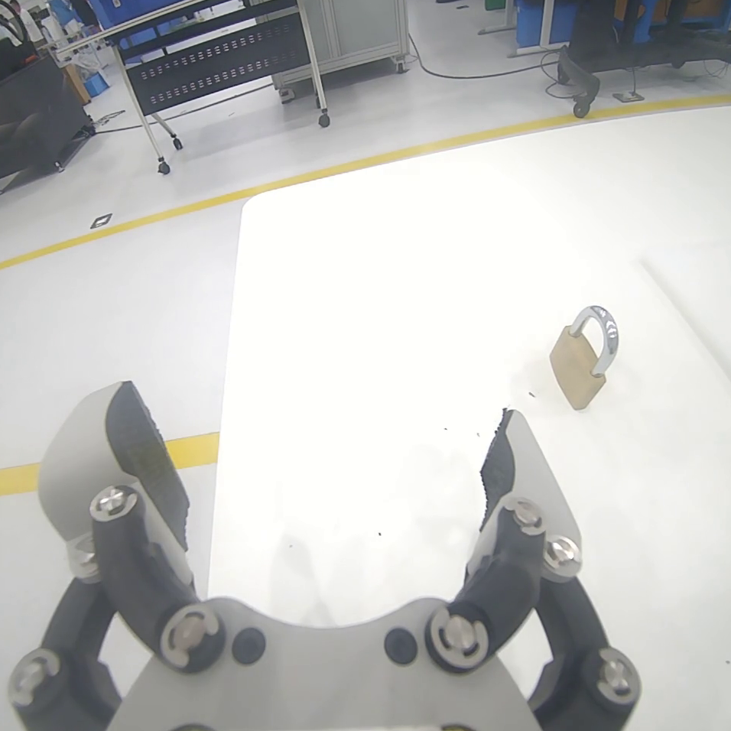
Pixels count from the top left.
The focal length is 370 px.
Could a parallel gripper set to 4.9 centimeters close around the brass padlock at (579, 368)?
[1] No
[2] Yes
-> 2
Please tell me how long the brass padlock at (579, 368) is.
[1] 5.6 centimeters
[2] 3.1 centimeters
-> 1
